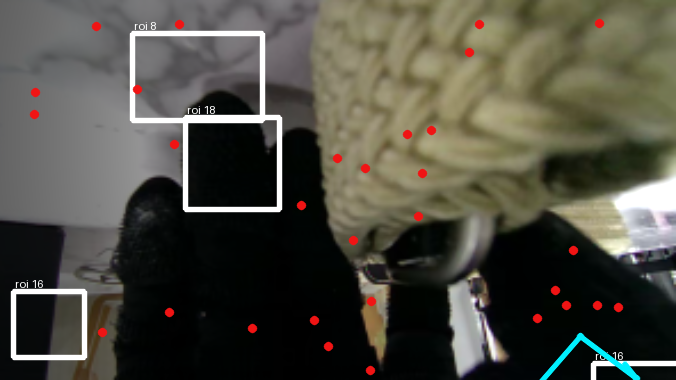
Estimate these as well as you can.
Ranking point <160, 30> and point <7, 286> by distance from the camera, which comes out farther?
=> Point <7, 286> is deeper.
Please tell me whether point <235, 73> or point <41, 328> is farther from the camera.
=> Point <41, 328> is farther.
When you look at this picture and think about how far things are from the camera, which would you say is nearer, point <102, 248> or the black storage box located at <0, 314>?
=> The nearer one is the black storage box located at <0, 314>.
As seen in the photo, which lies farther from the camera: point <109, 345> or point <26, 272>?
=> Point <109, 345> sits farther back.
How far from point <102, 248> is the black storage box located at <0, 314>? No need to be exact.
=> My estimate is 69 mm.
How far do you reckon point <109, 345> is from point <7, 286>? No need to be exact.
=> approx 466 mm
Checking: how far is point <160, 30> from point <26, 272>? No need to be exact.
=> Around 136 mm, point to point.
